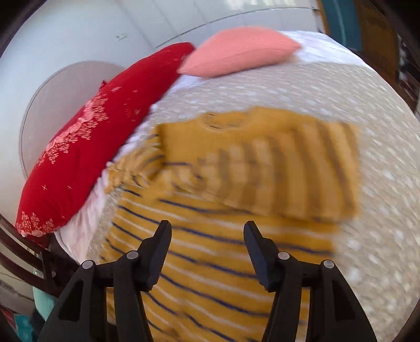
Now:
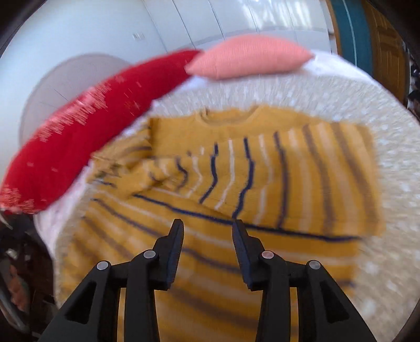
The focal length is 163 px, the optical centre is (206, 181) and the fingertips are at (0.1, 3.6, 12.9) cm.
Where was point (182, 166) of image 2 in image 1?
[199, 173]
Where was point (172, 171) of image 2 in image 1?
[192, 179]
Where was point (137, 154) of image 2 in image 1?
[154, 164]
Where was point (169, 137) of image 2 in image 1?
[178, 143]
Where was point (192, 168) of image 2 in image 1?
[208, 174]
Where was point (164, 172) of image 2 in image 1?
[185, 181]
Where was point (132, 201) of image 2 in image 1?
[160, 207]
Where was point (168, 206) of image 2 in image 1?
[193, 208]
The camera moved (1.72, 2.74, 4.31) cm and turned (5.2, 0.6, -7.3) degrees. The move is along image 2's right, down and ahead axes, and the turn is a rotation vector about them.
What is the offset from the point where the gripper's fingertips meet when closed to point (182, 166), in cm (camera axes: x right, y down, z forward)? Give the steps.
Match in image 1: (199, 173)
Lens distortion: small
With the camera's turn undone = (199, 173) rotated by (-5.2, -0.6, 7.3) degrees = (197, 187)
Disparity in y = 187 - 166 = 21 px
Pixels from centre = 187 - 181 = 6 px
Depth = (focal length · move down - pixels from centre · move ahead) / disparity = (163 · 2.74 - 6 · 4.31) / 21 = (446.62 - 25.86) / 21 = 420.76 / 21 = 20.0 cm
Right of the camera = (x - centre x) · depth / focal length = (182 - 206) · 20.0 / 163 = -2.9 cm
Down from the camera = (y - centre y) · depth / focal length = (166 - 181) · 20.0 / 163 = -1.8 cm
Offset = (right, down, depth) - fingertips = (-2.9, -1.8, 20.0) - (0.1, 3.6, 12.9) = (-3.0, -5.4, 7.1) cm
If I closed now, would that point be between the fingertips? no
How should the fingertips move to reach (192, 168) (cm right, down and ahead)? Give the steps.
Match in image 1: (208, 174)
Lens distortion: small
With the camera's turn undone = (208, 174) rotated by (-5.2, -0.6, 7.3) degrees = (206, 189)
Disparity in y = 189 - 168 = 21 px
Pixels from centre = 189 - 181 = 8 px
Depth = (focal length · move down - pixels from centre · move ahead) / disparity = (163 · 2.74 - 8 · 4.31) / 21 = (446.62 - 34.48) / 21 = 412.14 / 21 = 19.6 cm
Right of the camera = (x - centre x) · depth / focal length = (192 - 206) · 19.6 / 163 = -1.7 cm
Down from the camera = (y - centre y) · depth / focal length = (168 - 181) · 19.6 / 163 = -1.6 cm
Offset = (right, down, depth) - fingertips = (-1.7, -1.6, 19.6) - (0.1, 3.6, 12.9) = (-1.8, -5.2, 6.7) cm
If I closed now, would that point be between the fingertips? no
